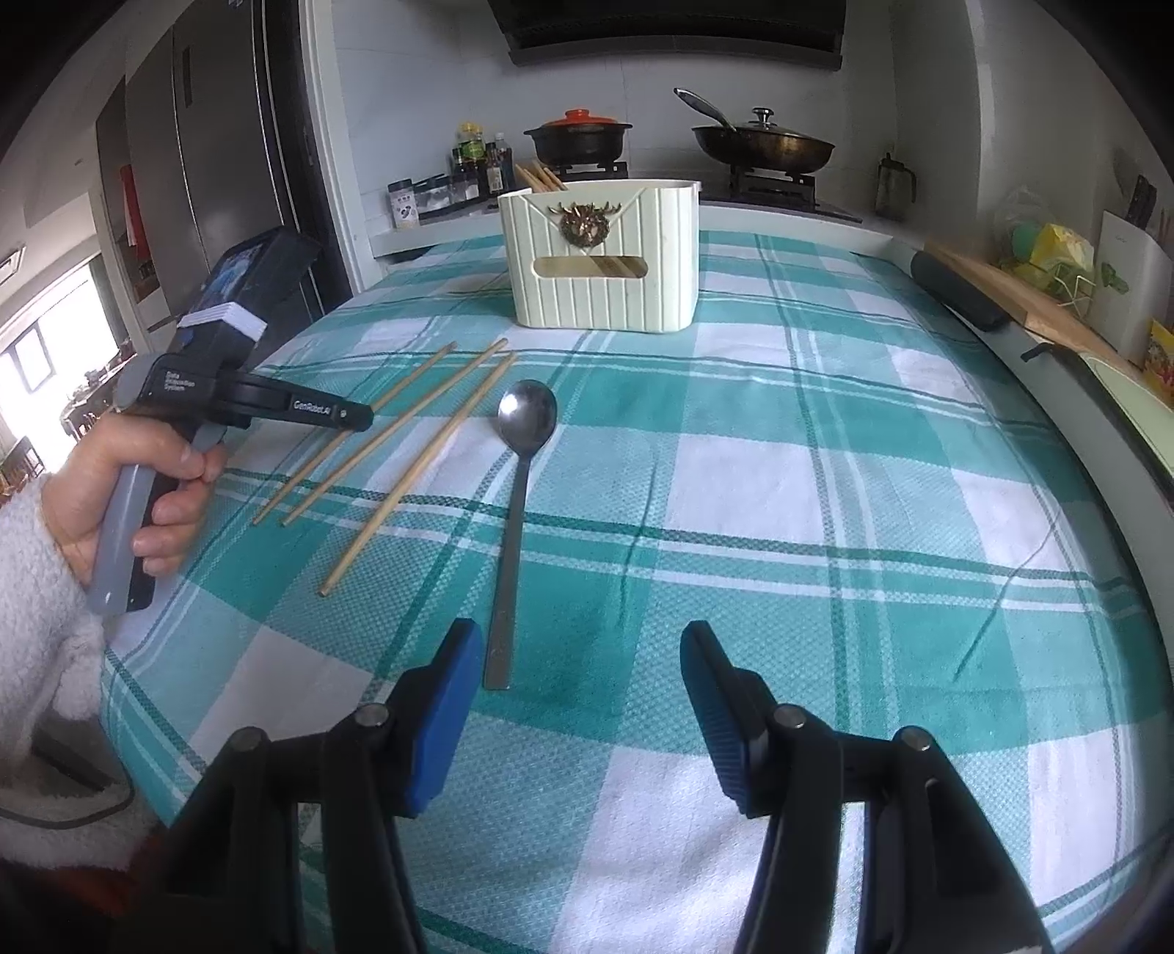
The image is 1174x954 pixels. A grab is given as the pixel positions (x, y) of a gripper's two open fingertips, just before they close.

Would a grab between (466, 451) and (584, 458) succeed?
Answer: No

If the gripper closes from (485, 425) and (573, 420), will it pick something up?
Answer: Yes

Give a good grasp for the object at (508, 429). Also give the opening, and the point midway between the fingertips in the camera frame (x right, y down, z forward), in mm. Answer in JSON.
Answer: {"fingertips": [[483, 432], [575, 413]], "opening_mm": 55, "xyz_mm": [-29, -50, 258]}

